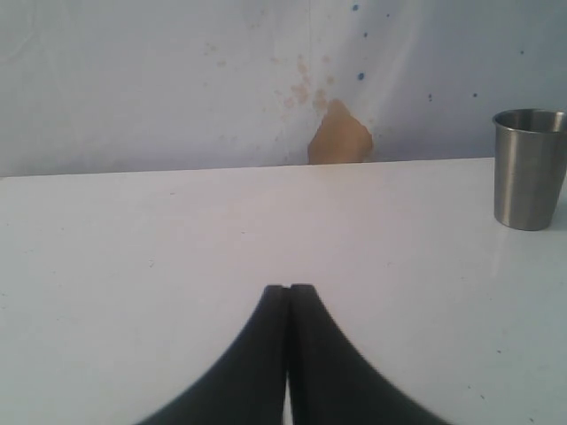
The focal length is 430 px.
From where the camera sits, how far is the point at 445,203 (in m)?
0.571

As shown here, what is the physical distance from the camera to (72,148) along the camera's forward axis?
2.574 ft

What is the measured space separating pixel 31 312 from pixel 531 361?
0.436 meters

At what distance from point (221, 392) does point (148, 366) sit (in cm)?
31.7

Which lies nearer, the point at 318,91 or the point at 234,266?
the point at 234,266

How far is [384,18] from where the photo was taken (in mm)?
665

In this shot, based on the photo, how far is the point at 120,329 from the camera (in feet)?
1.283

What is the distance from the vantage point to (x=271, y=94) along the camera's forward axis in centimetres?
72.4

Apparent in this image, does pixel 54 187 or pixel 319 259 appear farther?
pixel 54 187

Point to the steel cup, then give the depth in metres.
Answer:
(529,169), 0.464 metres

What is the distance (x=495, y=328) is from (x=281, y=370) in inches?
13.57

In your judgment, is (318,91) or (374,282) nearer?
(374,282)

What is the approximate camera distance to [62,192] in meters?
0.689

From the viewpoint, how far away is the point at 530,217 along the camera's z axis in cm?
48.7

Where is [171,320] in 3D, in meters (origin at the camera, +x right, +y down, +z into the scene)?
(-0.101, 0.115, 0.398)

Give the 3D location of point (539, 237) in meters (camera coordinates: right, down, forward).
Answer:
(0.281, 0.049, 0.482)

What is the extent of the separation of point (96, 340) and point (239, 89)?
46.4 centimetres

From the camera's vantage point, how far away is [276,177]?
687 millimetres
